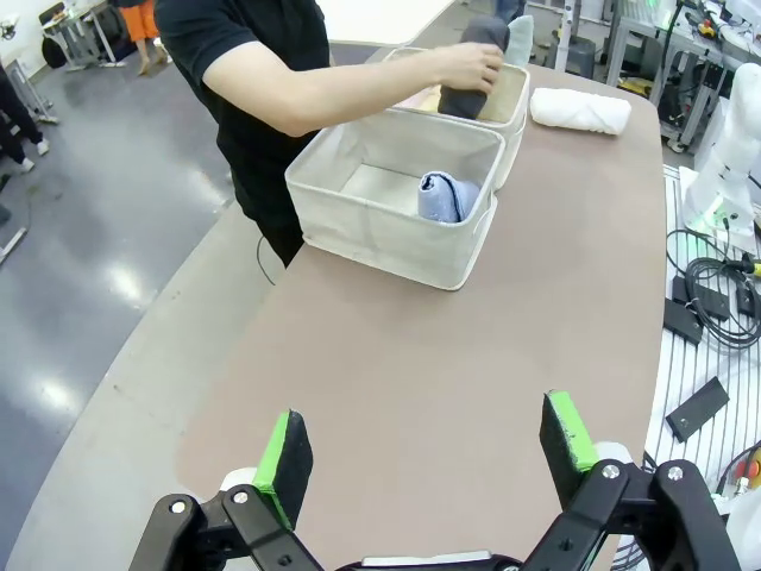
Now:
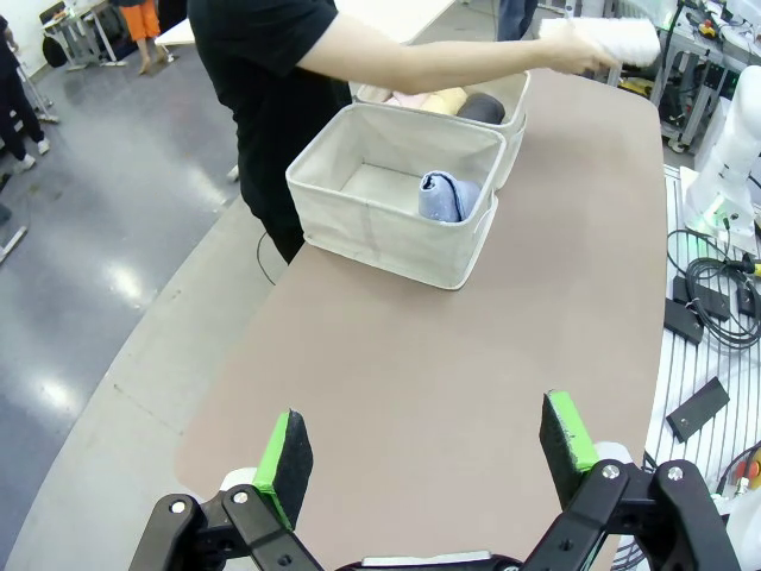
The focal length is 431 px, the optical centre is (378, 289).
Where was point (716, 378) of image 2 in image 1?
[716, 378]
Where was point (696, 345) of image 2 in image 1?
[695, 345]
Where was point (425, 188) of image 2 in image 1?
[424, 189]
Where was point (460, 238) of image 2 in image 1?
[460, 238]
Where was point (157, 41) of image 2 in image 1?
[156, 41]
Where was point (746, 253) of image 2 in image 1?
[745, 253]
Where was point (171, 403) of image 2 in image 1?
[171, 404]
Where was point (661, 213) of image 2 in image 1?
[661, 213]
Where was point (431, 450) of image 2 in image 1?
[430, 450]
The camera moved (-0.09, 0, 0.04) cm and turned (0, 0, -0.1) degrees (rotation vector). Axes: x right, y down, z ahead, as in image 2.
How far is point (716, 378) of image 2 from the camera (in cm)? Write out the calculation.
In image 1: (716, 378)
Lens distortion: too large to triangulate
Estimated depth ≈ 63.2 cm
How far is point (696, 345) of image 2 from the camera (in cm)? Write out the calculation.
In image 1: (695, 345)
Lens distortion: too large to triangulate
Estimated depth ≈ 68.3 cm
